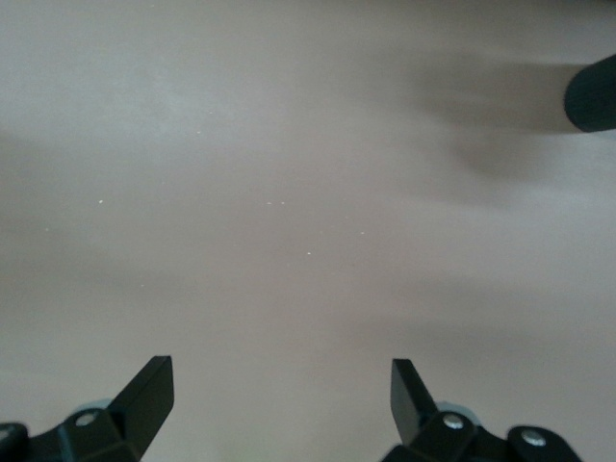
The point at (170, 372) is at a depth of 0.158 meters.
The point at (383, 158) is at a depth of 0.562 meters.
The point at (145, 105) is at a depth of 0.562 meters.
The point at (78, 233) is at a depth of 0.595 meters.
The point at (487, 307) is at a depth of 0.592 meters.
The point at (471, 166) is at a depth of 0.560 meters.
